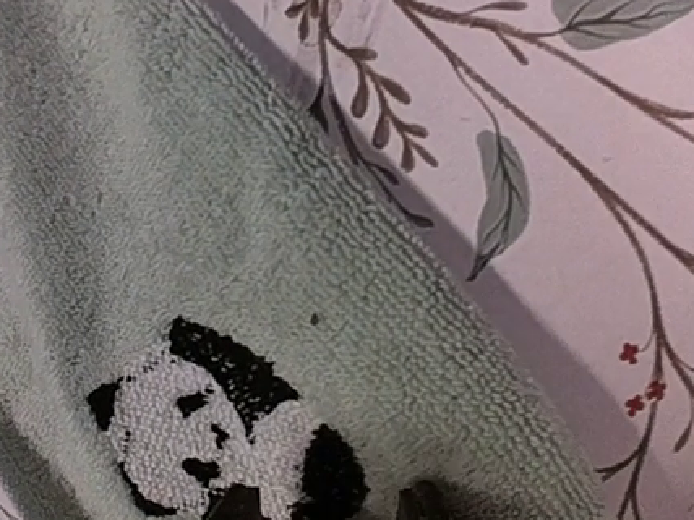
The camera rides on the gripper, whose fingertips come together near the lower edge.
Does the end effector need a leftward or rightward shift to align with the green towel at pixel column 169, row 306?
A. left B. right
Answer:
A.
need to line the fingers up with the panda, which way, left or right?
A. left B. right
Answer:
A.
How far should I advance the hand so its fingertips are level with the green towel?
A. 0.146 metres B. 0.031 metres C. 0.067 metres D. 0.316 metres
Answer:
B.
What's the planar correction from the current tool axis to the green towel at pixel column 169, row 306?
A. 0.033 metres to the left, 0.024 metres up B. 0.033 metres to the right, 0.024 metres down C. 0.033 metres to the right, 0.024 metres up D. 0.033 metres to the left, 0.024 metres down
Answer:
A.
